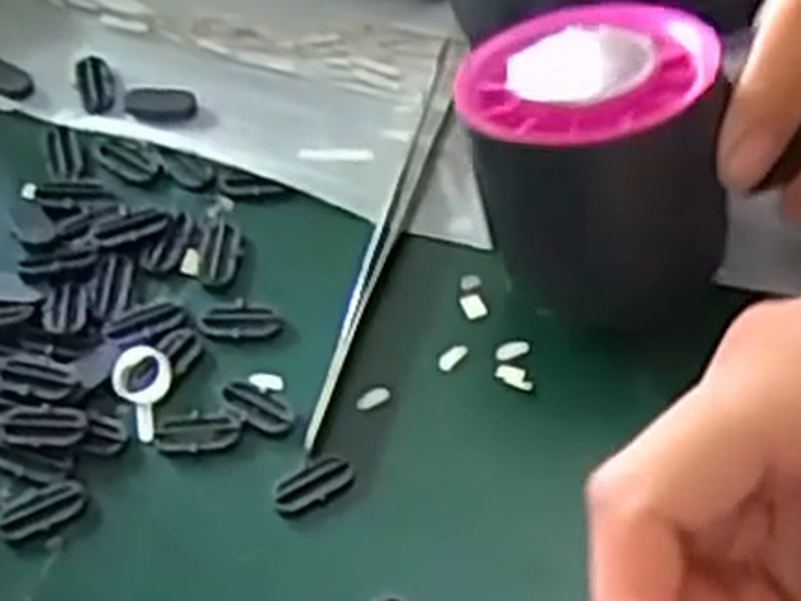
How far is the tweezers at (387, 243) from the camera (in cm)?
32.9
